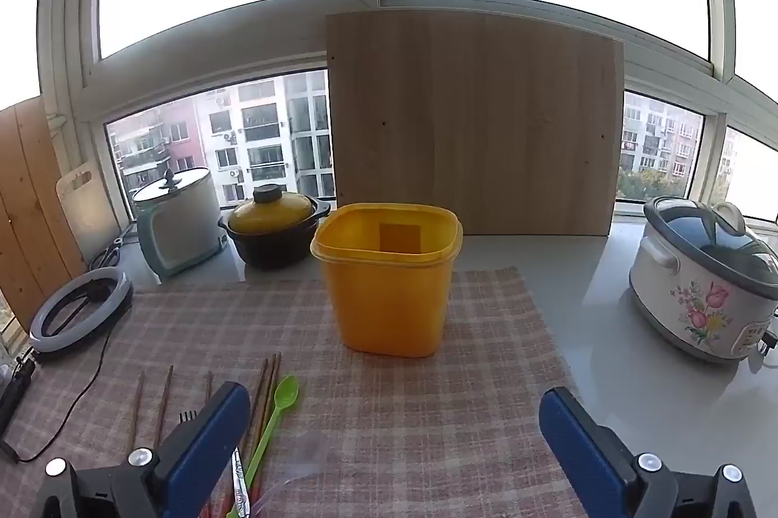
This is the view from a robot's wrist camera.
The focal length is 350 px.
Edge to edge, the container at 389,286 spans 126 mm.
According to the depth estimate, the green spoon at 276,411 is 321 mm from the camera.
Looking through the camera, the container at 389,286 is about 325 mm away.
